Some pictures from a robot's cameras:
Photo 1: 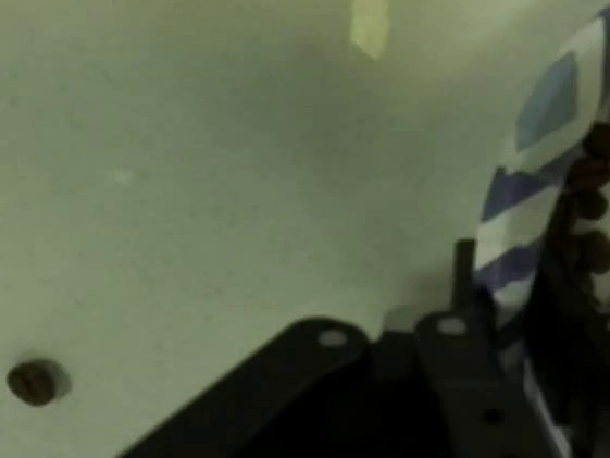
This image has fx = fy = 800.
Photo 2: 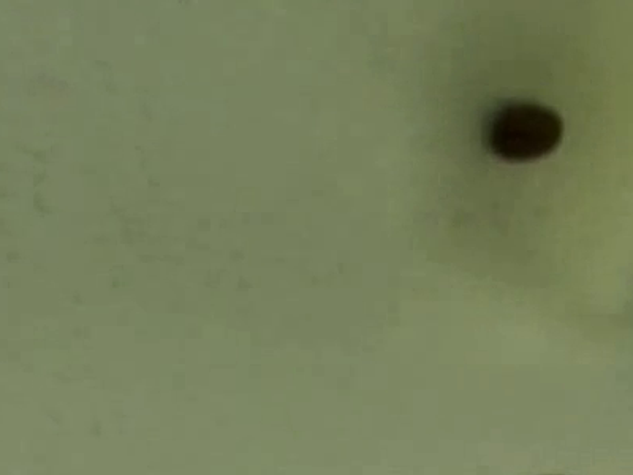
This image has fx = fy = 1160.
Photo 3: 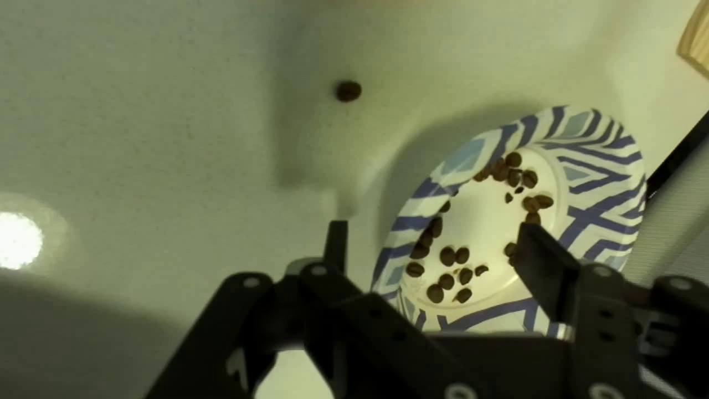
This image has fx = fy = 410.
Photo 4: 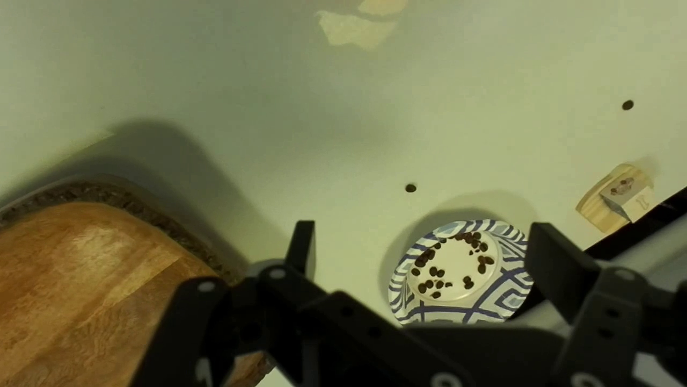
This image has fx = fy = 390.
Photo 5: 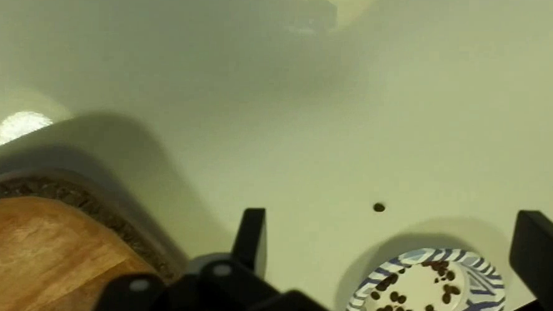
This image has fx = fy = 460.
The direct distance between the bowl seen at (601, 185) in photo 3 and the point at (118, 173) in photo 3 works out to 21 centimetres.
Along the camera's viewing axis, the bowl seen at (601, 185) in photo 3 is 20 centimetres out.
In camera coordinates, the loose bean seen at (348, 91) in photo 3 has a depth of 15 centimetres.
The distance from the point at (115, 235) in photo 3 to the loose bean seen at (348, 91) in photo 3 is 10 centimetres.
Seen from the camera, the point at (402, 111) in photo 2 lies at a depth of 15 centimetres.
